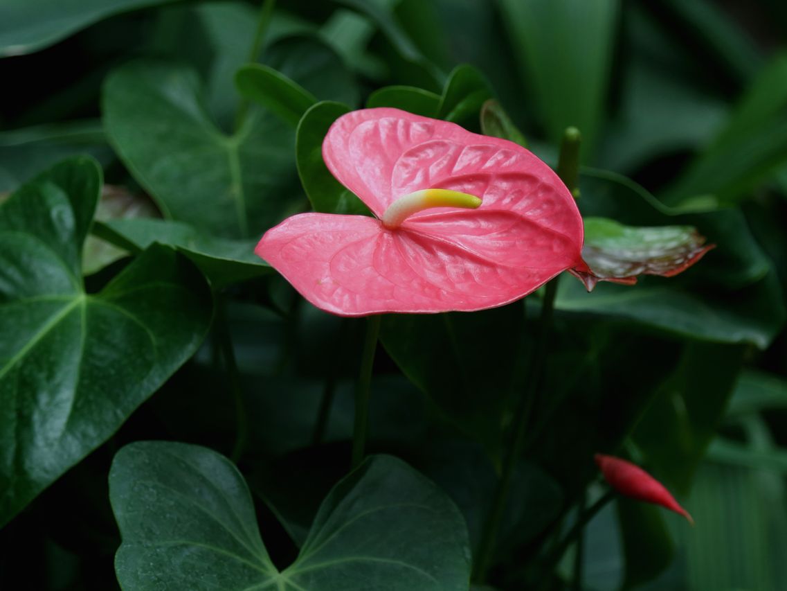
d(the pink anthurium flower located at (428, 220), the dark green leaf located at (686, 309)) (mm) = 149
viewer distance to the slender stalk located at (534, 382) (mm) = 462
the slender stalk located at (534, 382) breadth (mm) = 4
